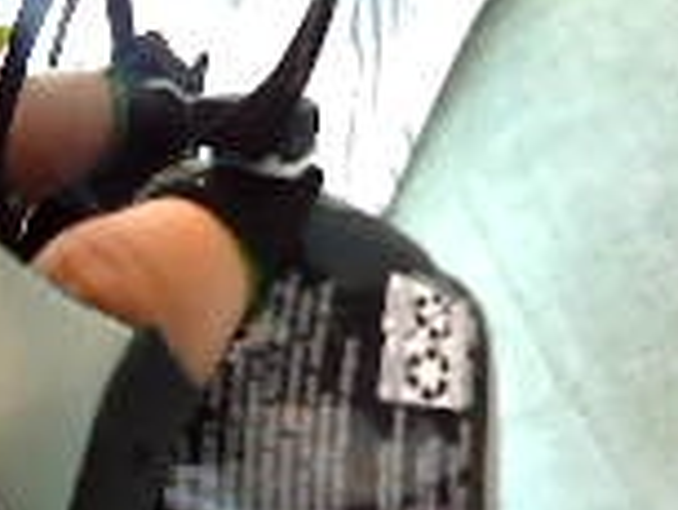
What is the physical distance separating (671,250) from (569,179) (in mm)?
41

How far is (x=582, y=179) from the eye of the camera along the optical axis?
93 millimetres

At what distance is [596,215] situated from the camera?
0.09 metres

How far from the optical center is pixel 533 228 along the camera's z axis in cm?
11.2

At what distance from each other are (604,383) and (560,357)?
0.02 meters

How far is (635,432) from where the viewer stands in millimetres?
85

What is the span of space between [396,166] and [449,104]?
0.04 meters

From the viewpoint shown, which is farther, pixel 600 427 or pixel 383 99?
pixel 383 99

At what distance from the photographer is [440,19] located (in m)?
0.12

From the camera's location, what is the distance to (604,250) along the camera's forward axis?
0.294 ft

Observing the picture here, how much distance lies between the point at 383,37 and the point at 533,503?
23.2 centimetres

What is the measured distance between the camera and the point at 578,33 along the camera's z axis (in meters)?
0.08

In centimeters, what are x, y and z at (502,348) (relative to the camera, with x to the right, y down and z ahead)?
(6.3, 3.8, 13.2)

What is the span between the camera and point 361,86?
16.8 centimetres

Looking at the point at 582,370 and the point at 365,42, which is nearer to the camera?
the point at 582,370

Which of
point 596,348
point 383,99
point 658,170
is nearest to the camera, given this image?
point 658,170

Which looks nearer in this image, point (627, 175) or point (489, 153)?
point (627, 175)

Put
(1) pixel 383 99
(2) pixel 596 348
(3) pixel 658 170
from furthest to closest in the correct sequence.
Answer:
(1) pixel 383 99 → (2) pixel 596 348 → (3) pixel 658 170

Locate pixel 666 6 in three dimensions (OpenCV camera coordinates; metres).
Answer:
(0.082, -0.074, 0.055)

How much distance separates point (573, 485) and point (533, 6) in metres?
0.19

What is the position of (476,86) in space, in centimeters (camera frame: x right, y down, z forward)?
(4.9, -6.7, 12.5)

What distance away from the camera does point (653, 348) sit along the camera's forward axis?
7.8 centimetres

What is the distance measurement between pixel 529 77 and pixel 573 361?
0.10 meters
